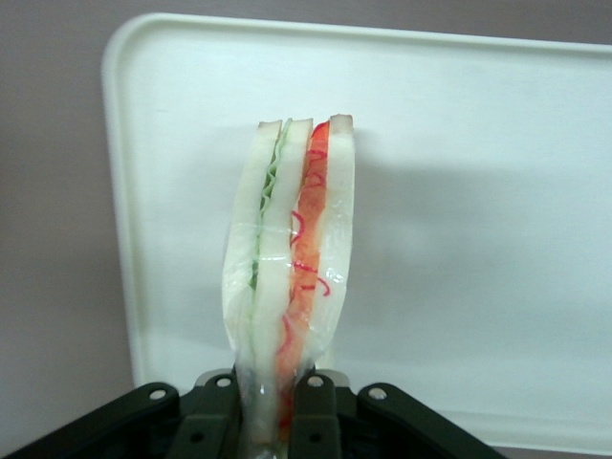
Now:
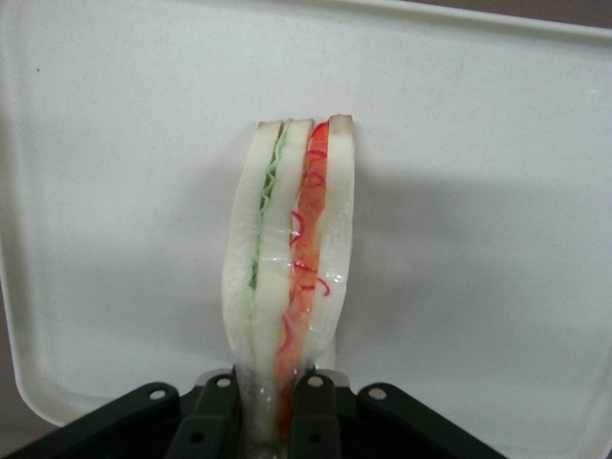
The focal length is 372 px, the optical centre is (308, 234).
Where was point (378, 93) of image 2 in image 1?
[463, 114]
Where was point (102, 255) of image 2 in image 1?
[215, 266]
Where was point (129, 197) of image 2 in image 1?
hidden
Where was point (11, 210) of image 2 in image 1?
[138, 231]
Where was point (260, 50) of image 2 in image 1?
[360, 82]
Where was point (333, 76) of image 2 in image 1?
[423, 102]
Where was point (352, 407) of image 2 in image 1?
on the gripper
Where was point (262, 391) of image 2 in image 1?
moved
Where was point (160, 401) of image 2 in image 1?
on the gripper
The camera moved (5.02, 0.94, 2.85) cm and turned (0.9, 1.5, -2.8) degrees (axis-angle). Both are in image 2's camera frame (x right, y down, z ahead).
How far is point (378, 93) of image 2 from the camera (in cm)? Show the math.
Same point in image 1: (463, 114)
Lens distortion: small
With the camera's turn undone = (463, 114) rotated by (-0.9, -1.5, 2.8) degrees = (456, 129)
Parallax in x = 456 - 378 = 78 px
Pixels from centre = 456 - 308 = 148 px
Depth = (focal length * move right - pixels from centre * move ahead) / parallax = (372 * 5.02 - 148 * 2.85) / 78 = (1867.44 - 421.8) / 78 = 1445.64 / 78 = 18.5 cm
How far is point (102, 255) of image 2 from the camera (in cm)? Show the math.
Same point in image 1: (215, 266)
Lens distortion: small
With the camera's turn undone = (215, 266) rotated by (-0.9, -1.5, 2.8) degrees = (203, 267)
Parallax in x = 203 - 102 = 101 px
Pixels from centre = 203 - 308 = -105 px
Depth = (focal length * move right - pixels from centre * move ahead) / parallax = (372 * 5.02 - (-105) * 2.85) / 101 = (1867.44 - (-299.25)) / 101 = 2166.69 / 101 = 21.5 cm
